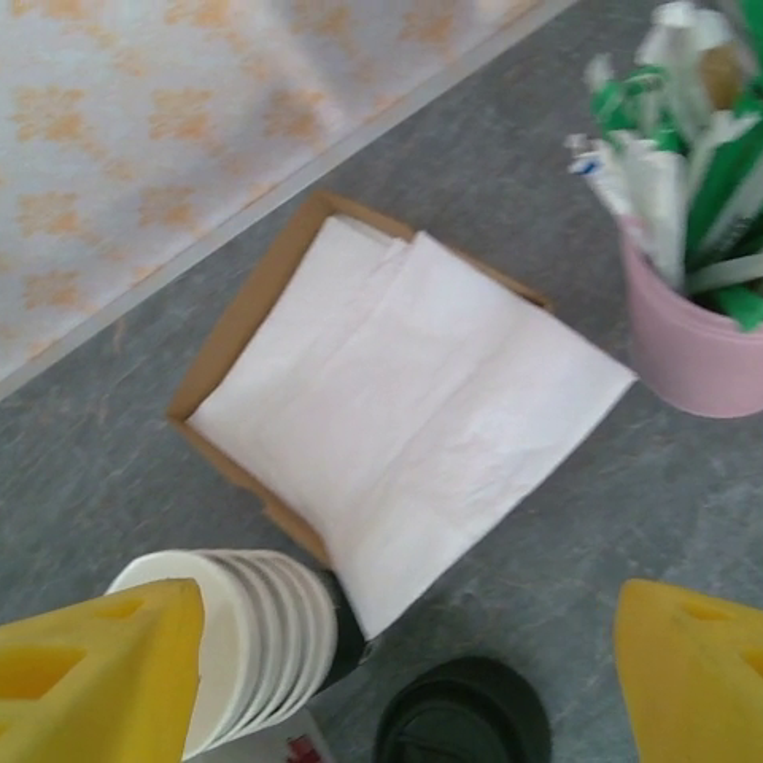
1. How far should the fingers shift up or down, in the wrist frame, to be in line with the lid at (x=471, y=711)? In inches, please. Reply in plain English.
About 8.7 in down.
2. Relative to where the hand is now, is the brown cardboard carrier at (x=259, y=294) left or right? Reply in plain English.
Going by the photo, left.
3. Lateral shift needed to align the end effector with the lid at (x=471, y=711)? In inches, please. Reply in plain English.
1.3 in right.
4. Tell me the distance from the camera to the brown cardboard carrier at (x=259, y=294). In inches, please. Reply in plain English.
I'd estimate 19.2 in.
